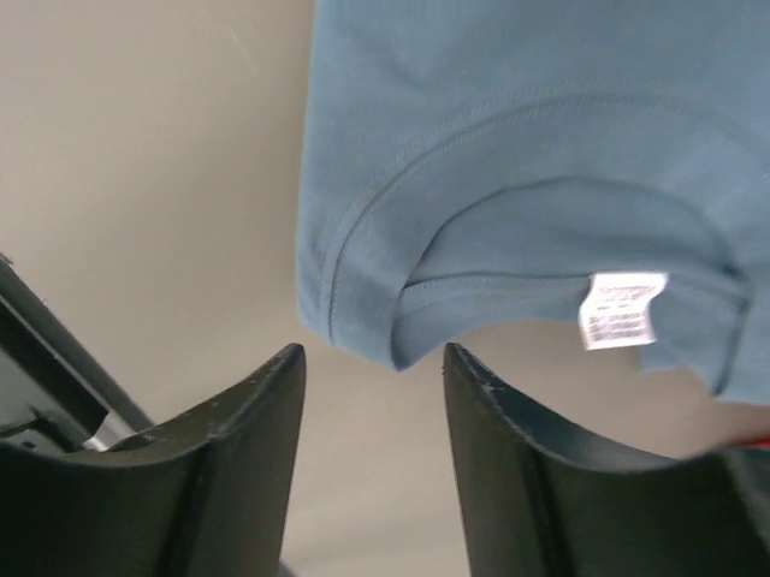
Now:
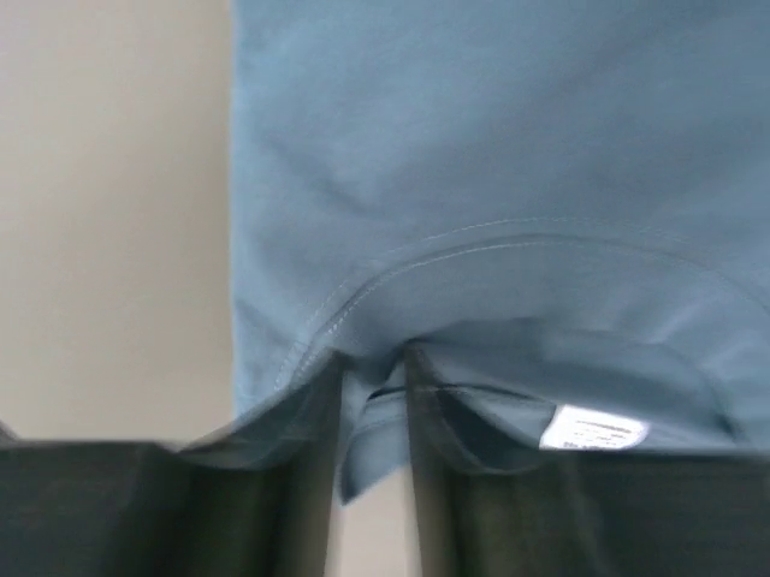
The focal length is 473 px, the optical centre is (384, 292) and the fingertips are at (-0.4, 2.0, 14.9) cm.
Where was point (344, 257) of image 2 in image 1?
[403, 134]
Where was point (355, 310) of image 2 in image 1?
[403, 185]
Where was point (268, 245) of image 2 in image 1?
[340, 123]
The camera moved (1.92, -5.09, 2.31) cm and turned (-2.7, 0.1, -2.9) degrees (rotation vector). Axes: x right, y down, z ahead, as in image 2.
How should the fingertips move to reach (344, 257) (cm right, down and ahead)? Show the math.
Same point in image 1: (403, 134)
Lens distortion: small
Without the rotation = (403, 134) rotated by (2.7, -0.1, 2.9) degrees = (411, 110)
Shift in y = 110 - 257 = -147 px
Pixels from centre = 110 - 292 = -182 px
Depth = (focal length * move down - pixels from centre * move ahead) / shift = (473 * (-5.09) - (-182) * 2.31) / (-147) = (-2407.57 - (-420.42)) / (-147) = -1987.15 / (-147) = 13.5 cm
Right of the camera = (x - centre x) * depth / focal length = (344 - 384) * 13.5 / 473 = -1.1 cm
Down from the camera = (y - centre y) * depth / focal length = (257 - 292) * 13.5 / 473 = -1.0 cm
Offset = (right, down, depth) - fingertips = (-1.1, -1.0, 13.5) - (-0.4, 2.0, 14.9) = (-0.7, -3.0, -1.4) cm
Between the fingers? no
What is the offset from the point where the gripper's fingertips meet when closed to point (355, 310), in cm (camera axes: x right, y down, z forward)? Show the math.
Same point in image 1: (403, 185)
Lens distortion: small
Without the rotation = (403, 185) rotated by (2.7, -0.1, 2.9) degrees = (408, 162)
Shift in y = 162 - 310 = -148 px
Pixels from centre = 162 - 292 = -130 px
Depth = (focal length * move down - pixels from centre * move ahead) / shift = (473 * (-5.09) - (-130) * 2.31) / (-148) = (-2407.57 - (-300.3)) / (-148) = -2107.27 / (-148) = 14.2 cm
Right of the camera = (x - centre x) * depth / focal length = (355 - 384) * 14.2 / 473 = -0.9 cm
Down from the camera = (y - centre y) * depth / focal length = (310 - 292) * 14.2 / 473 = 0.5 cm
Offset = (right, down, depth) - fingertips = (-0.9, 0.5, 14.2) - (-0.4, 2.0, 14.9) = (-0.5, -1.5, -0.7) cm
Between the fingers? maybe
